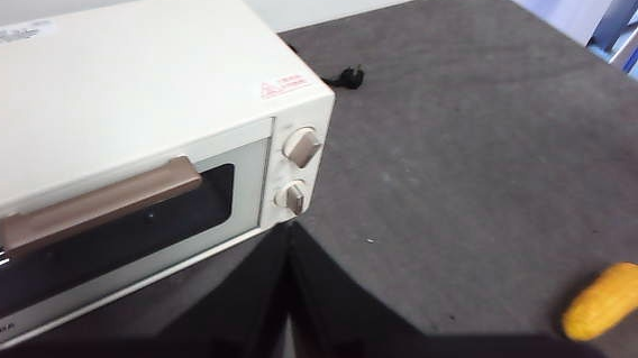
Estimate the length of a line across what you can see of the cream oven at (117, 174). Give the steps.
Actual span ≈ 26.5 cm
Edge pixels: (87, 11), (139, 287)
Apparent span = √((139 − 87)² + (287 − 11)²) = 281 px
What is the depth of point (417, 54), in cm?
86.7
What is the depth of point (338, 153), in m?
0.68
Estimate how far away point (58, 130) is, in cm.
37.7
